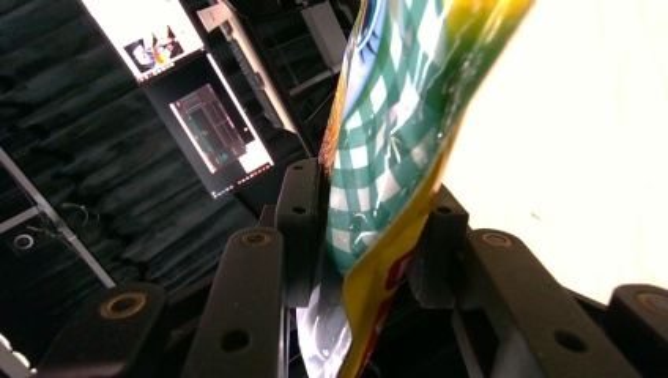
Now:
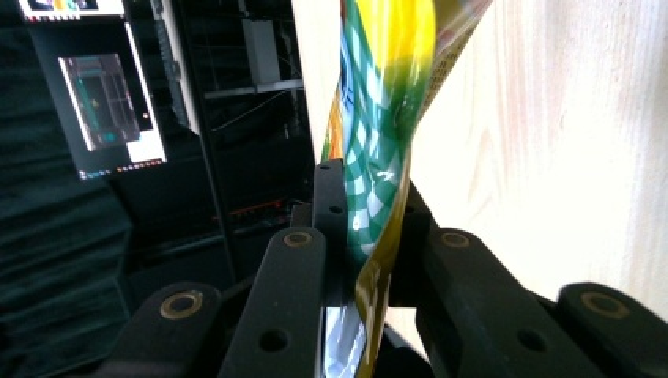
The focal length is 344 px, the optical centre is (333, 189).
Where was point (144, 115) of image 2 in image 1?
[244, 129]
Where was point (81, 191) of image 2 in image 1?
[216, 208]
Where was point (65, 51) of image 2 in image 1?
[171, 96]
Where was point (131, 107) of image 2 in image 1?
[232, 126]
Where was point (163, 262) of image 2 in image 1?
hidden
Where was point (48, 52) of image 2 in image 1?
[160, 102]
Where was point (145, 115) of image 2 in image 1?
[245, 129]
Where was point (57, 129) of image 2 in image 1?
[184, 162]
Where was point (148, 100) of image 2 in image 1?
[244, 114]
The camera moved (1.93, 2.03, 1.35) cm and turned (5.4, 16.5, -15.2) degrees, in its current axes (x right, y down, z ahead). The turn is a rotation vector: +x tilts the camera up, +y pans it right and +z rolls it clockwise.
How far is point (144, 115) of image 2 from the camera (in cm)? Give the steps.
Same point in image 1: (244, 129)
Lens distortion: small
With the camera's turn undone = (244, 129) rotated by (-5.4, -16.5, 15.2) degrees = (148, 119)
Disparity in x = 148 - 144 = 4 px, too small to triangulate
Estimated depth ≈ 166.3 cm
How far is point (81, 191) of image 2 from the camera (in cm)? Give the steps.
Same point in image 1: (216, 208)
Lens distortion: small
With the camera's turn undone = (216, 208) rotated by (-5.4, -16.5, 15.2) degrees = (84, 195)
Disparity in y = 195 - 191 = 4 px, too small to triangulate
Estimated depth ≈ 208.4 cm
